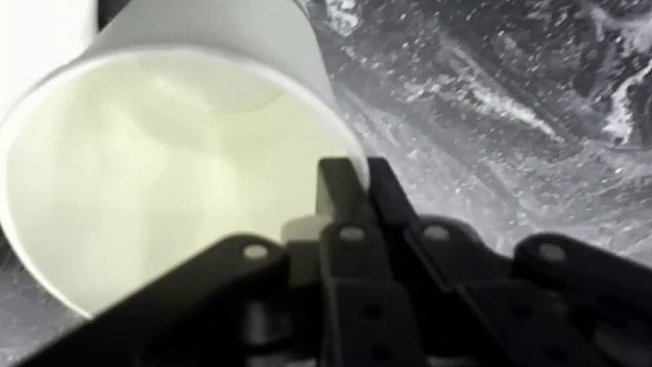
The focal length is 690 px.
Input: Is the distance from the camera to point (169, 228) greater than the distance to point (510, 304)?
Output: Yes.
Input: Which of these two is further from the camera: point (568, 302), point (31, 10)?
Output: Point (31, 10).
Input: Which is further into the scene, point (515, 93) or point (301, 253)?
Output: Point (515, 93).
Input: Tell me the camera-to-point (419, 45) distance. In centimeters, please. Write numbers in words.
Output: Thirty-four centimetres.
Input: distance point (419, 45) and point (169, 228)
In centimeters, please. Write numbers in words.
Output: Eighteen centimetres.
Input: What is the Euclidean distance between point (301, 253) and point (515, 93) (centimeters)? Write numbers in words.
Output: Twenty-six centimetres.
